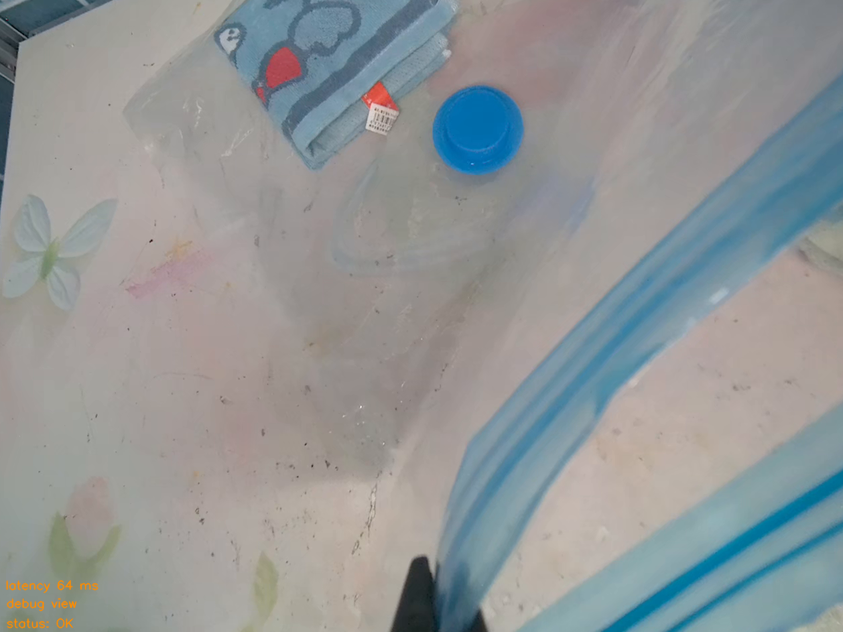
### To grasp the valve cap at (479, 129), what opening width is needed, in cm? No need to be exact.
About 5 centimetres

